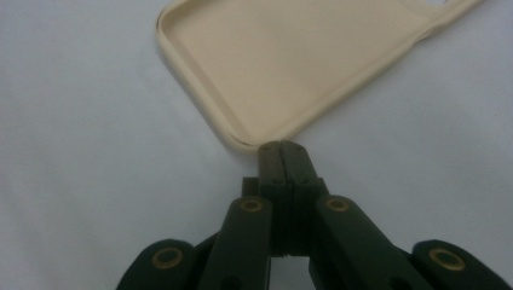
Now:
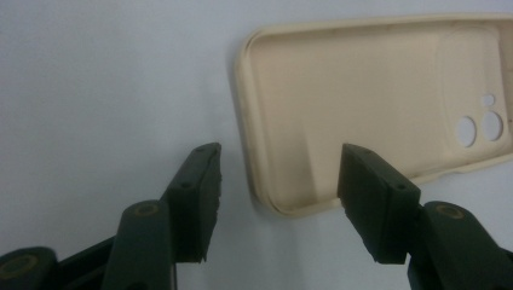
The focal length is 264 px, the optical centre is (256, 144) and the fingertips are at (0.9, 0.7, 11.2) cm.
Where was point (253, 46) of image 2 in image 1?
[166, 25]
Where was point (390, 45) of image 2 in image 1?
out of view
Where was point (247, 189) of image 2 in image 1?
[218, 144]
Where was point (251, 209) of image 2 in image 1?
[229, 160]
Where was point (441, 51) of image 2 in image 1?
out of view
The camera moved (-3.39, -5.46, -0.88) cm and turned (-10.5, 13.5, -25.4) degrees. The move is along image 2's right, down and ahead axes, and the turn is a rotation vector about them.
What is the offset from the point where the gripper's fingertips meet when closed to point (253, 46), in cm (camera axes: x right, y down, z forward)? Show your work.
In image 1: (166, 25)
Lens distortion: small
Corrected for the turn = (166, 25) rotated by (10.5, -13.5, 25.4) degrees = (164, -104)
Disparity in y = -104 - 46 = -150 px
Pixels from centre = -104 - 144 = -248 px
Depth = (focal length * move down - pixels from centre * move ahead) / disparity = (264 * (-5.46) - (-248) * (-0.88)) / (-150) = (-1441.44 - 218.24) / (-150) = -1659.68 / (-150) = 11.1 cm
Right of the camera = (x - centre x) * depth / focal length = (253 - 256) * 11.1 / 264 = -0.1 cm
Down from the camera = (y - centre y) * depth / focal length = (46 - 144) * 11.1 / 264 = -4.1 cm
From the fingertips = (right, down, depth) - fingertips = (-0.1, -4.1, 11.1) - (0.9, 0.7, 11.2) = (-1.0, -4.8, -0.1) cm
Would closing now pinch that exact spot? no
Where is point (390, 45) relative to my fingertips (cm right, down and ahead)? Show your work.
In image 1: out of view, so can't triangulate
Estimated depth: about 13.9 cm
Right of the camera = (x - centre x) * depth / focal length = (390 - 256) * 13.9 / 264 = 7.1 cm
Down from the camera = (y - centre y) * depth / focal length = (45 - 144) * 13.9 / 264 = -5.2 cm
From the fingertips = (right, down, depth) - fingertips = (7.1, -5.2, 13.9) - (0.9, 0.7, 11.2) = (6.2, -5.9, 2.7) cm
Would closing now pinch that exact spot? no
